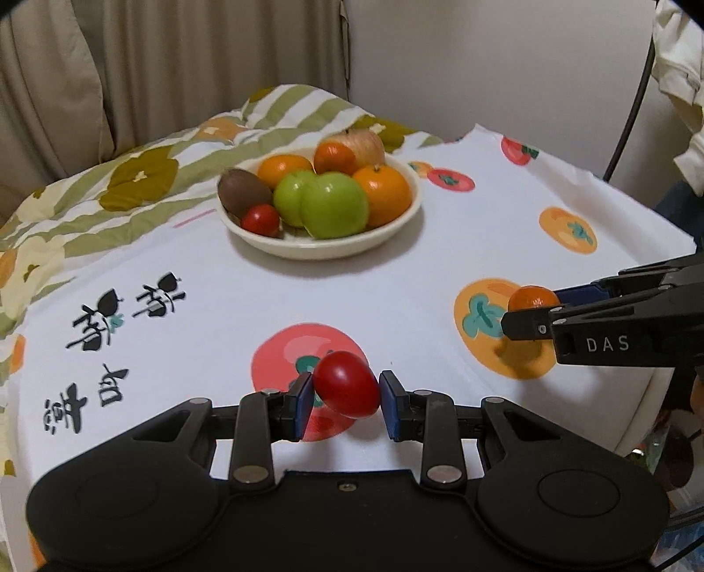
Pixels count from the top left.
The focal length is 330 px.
If the apple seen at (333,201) were moved to exactly where the red tomato seen at (346,384) is, would it look smaller in the photo? no
Towing the red tomato seen at (346,384) and the apple away from the lens together, is the apple the trailing one? no
